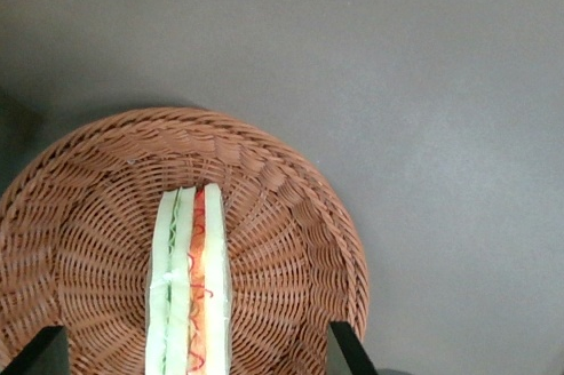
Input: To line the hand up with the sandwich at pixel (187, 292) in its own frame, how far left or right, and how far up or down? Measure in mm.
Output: Left by 34 mm, down by 39 mm
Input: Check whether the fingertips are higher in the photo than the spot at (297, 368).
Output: Yes
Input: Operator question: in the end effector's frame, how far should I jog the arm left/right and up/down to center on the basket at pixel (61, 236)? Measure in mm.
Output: Left by 149 mm, down by 24 mm
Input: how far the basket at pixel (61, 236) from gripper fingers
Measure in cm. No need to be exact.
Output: 25 cm
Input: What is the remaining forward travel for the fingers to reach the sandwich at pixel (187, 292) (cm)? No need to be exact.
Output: 12 cm
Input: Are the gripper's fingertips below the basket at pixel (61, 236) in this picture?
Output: Yes
